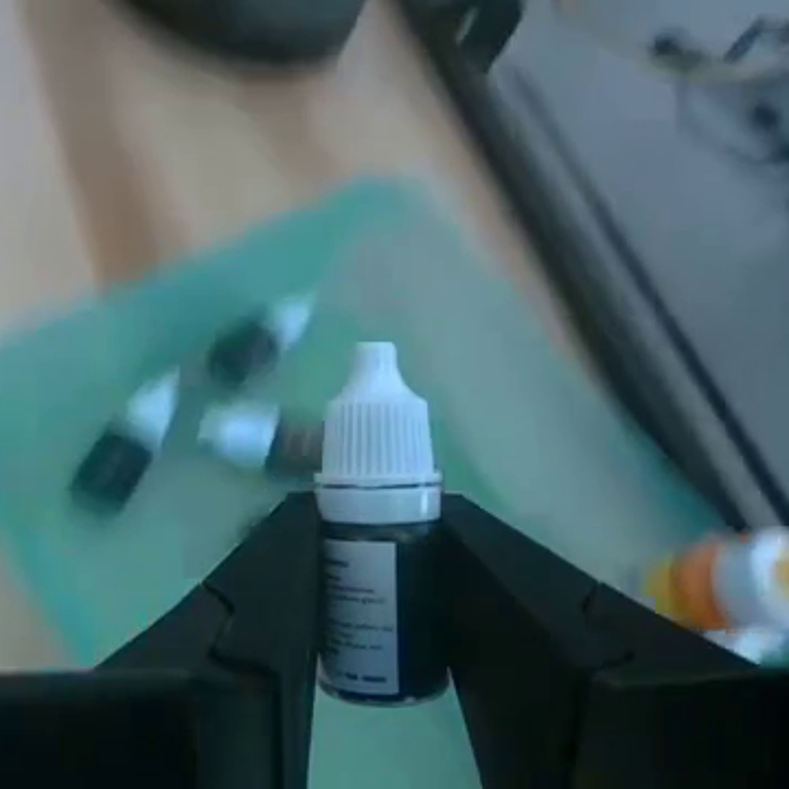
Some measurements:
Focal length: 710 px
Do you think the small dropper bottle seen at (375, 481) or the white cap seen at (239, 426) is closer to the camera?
Of the small dropper bottle seen at (375, 481) and the white cap seen at (239, 426), nearest the camera position is the small dropper bottle.
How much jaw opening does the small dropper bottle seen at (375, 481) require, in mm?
The small dropper bottle seen at (375, 481) has a width of 15 millimeters.
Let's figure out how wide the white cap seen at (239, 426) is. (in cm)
In reality, the white cap seen at (239, 426) is 2.7 centimeters wide.
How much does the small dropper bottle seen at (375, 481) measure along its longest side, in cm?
From one end to the other, the small dropper bottle seen at (375, 481) is roughly 4.8 centimeters.
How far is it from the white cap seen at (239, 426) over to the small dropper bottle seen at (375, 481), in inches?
Between the white cap seen at (239, 426) and the small dropper bottle seen at (375, 481), the distance is 6.2 inches.
